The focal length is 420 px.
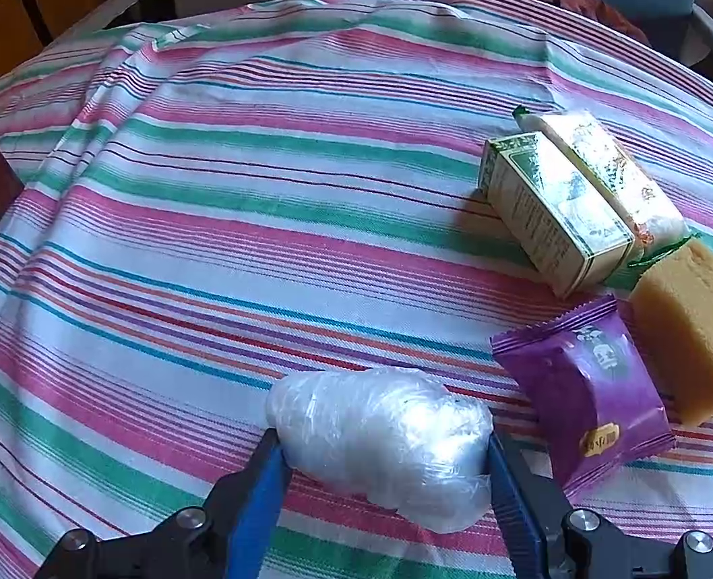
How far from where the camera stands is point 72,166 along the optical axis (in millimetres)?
235

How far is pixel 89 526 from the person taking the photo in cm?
11.6

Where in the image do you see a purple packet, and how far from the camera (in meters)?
(583, 389), 0.106 meters

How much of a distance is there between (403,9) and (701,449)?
324 mm

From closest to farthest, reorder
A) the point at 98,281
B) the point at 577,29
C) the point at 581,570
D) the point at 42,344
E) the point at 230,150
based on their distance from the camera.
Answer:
the point at 581,570, the point at 42,344, the point at 98,281, the point at 230,150, the point at 577,29

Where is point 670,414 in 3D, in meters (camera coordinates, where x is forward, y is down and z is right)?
(0.125, 0.047, 0.125)

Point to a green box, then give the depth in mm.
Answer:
(550, 214), 142 mm

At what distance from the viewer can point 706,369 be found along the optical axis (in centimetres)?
10.4

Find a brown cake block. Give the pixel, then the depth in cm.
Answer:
(705,321), 11.0 cm

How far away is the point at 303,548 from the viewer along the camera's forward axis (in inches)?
4.50

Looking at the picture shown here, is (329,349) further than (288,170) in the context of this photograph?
No

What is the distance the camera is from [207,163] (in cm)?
20.9

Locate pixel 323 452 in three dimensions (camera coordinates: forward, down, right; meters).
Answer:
(0.104, 0.043, -0.009)

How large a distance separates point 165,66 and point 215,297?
0.249 m

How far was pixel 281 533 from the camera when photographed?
0.117m

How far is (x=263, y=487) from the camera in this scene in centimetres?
9.1

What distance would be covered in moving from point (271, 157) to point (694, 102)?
1.104 feet

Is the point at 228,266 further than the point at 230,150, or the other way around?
the point at 230,150

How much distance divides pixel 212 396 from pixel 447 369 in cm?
8.7

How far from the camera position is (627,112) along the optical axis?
220mm
